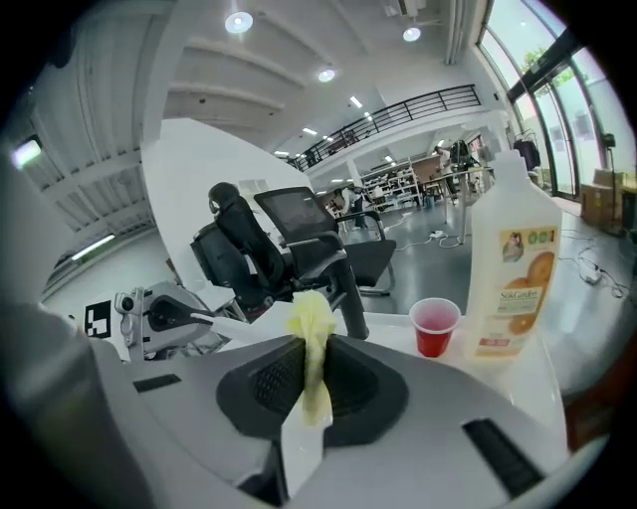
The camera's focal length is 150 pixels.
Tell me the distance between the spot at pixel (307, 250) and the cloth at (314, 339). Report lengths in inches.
32 in.
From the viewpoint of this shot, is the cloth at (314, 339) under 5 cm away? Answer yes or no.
No.
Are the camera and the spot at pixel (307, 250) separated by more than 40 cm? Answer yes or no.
Yes.
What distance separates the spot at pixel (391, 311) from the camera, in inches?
37 in.
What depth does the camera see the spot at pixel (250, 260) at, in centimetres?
103 cm.
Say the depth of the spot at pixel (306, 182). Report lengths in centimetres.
421 cm.
